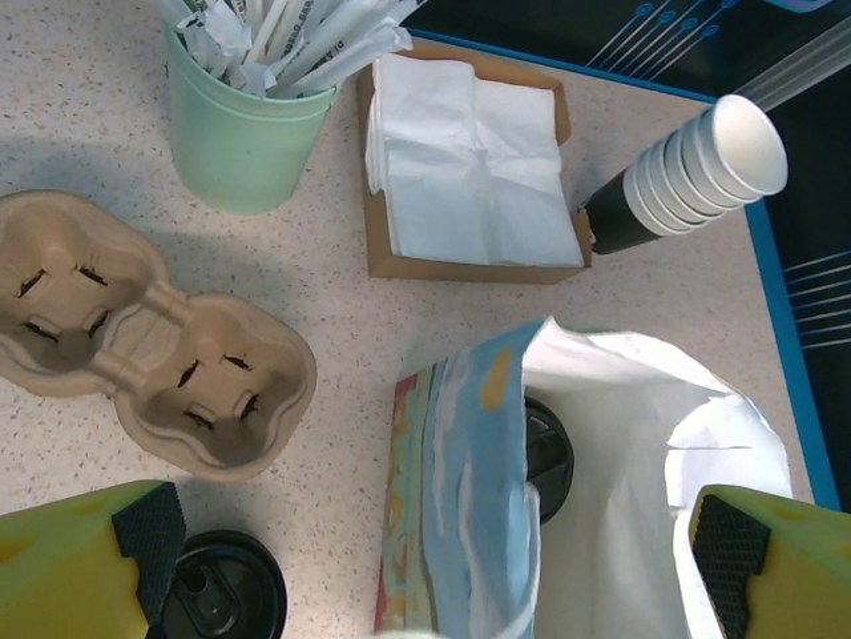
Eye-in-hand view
[request] fingers to the cardboard cup carrier at (145, 348) how far
[a] 269 mm
[b] 113 mm
[c] 175 mm
[reply] [a]
